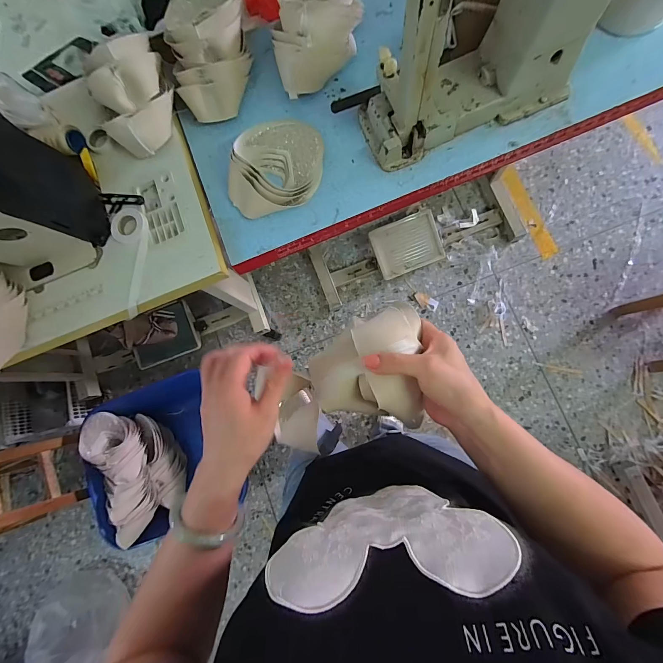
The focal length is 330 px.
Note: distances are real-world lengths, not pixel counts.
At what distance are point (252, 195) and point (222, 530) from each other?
557mm

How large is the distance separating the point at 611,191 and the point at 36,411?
260.8 centimetres

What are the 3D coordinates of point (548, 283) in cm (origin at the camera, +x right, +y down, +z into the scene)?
(85.6, -18.8, 132.0)

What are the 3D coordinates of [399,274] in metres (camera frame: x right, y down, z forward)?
(0.272, -0.231, 1.345)

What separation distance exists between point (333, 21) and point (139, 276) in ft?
1.97

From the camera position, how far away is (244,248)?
67.3 centimetres

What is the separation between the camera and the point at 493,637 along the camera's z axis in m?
0.17

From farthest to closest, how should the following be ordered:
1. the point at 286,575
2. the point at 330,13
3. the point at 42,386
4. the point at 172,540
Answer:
1. the point at 42,386
2. the point at 330,13
3. the point at 172,540
4. the point at 286,575

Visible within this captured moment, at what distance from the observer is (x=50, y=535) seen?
4.669ft

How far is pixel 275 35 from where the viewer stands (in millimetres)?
674

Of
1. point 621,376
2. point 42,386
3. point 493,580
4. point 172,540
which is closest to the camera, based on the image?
point 493,580

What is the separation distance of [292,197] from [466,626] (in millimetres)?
653

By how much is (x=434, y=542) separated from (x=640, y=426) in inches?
58.15

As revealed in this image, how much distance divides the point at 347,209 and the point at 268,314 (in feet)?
2.78

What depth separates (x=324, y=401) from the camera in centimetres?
35.9

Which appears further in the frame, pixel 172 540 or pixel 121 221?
pixel 121 221

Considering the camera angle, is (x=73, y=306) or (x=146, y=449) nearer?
(x=73, y=306)

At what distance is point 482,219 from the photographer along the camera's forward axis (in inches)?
53.29

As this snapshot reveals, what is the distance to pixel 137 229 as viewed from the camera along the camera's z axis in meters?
0.67

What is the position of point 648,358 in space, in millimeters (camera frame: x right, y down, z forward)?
(1175, 101, 1243)

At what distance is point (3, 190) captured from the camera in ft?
1.50

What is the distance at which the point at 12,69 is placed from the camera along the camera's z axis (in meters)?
0.85
